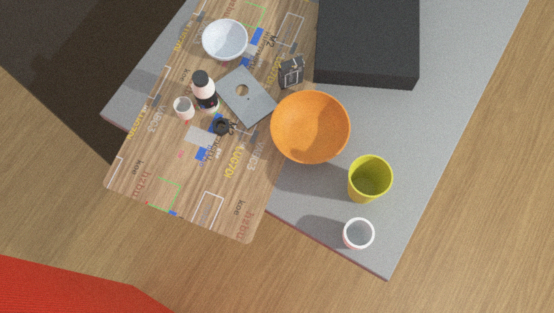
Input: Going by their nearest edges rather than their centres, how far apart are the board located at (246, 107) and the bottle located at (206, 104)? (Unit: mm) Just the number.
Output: 6
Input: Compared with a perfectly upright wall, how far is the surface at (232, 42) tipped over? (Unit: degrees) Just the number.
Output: 90
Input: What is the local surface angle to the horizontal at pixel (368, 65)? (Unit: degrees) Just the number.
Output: 0
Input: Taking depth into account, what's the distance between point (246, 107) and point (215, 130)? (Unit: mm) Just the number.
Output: 79
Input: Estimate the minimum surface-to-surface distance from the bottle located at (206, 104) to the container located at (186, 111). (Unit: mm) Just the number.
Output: 9
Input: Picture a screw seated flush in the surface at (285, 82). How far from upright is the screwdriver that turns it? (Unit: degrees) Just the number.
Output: 90
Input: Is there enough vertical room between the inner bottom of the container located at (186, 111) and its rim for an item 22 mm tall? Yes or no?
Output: yes
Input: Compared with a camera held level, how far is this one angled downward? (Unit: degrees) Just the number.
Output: 71
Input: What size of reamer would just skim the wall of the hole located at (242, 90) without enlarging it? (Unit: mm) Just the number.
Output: 27
